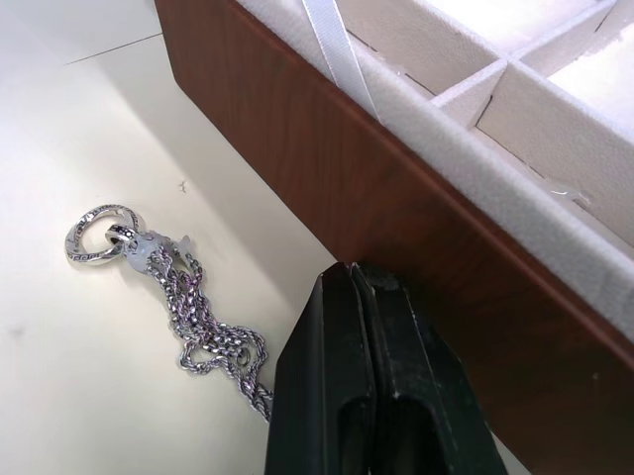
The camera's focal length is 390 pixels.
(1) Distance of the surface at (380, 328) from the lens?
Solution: The camera is 0.068 meters from the surface at (380, 328).
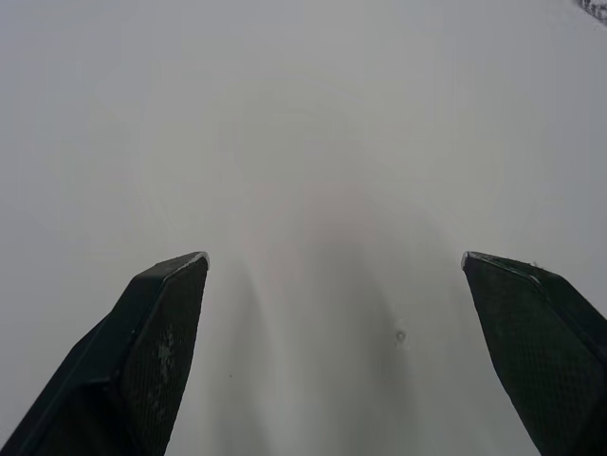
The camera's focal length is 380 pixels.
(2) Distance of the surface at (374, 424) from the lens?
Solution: The camera is 0.117 meters from the surface at (374, 424).
